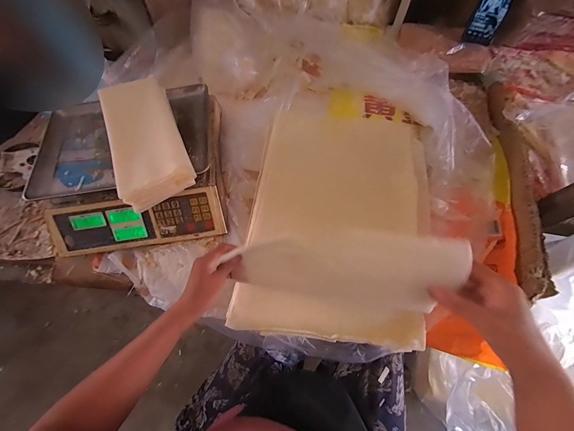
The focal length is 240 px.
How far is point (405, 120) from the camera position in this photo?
0.597 meters

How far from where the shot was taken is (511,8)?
1.961 feet

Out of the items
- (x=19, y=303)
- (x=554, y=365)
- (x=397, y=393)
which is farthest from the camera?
(x=19, y=303)

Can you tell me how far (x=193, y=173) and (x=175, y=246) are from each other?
169 millimetres

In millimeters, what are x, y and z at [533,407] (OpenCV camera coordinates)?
(256, 198, 252)

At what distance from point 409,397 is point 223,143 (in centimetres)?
96.4

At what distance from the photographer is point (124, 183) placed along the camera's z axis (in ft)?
1.226

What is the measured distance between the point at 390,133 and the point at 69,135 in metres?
0.711

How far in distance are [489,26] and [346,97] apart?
16.26 inches

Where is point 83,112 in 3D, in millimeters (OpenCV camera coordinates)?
(-441, -224, 526)

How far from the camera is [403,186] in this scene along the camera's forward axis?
1.967ft

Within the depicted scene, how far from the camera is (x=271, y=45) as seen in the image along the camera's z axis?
2.365 ft

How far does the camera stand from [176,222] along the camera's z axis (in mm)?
470

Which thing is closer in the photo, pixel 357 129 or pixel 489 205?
pixel 489 205

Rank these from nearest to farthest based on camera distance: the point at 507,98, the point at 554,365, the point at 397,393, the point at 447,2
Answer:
1. the point at 554,365
2. the point at 397,393
3. the point at 507,98
4. the point at 447,2

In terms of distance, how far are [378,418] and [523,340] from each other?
28.0cm

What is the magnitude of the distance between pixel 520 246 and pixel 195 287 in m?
0.536

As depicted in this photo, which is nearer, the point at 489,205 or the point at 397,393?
the point at 397,393

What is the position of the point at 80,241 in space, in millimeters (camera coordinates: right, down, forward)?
(-409, 51, 480)

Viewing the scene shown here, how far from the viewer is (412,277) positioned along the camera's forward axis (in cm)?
30.0

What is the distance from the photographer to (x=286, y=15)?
2.478 feet

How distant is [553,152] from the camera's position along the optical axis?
488 millimetres
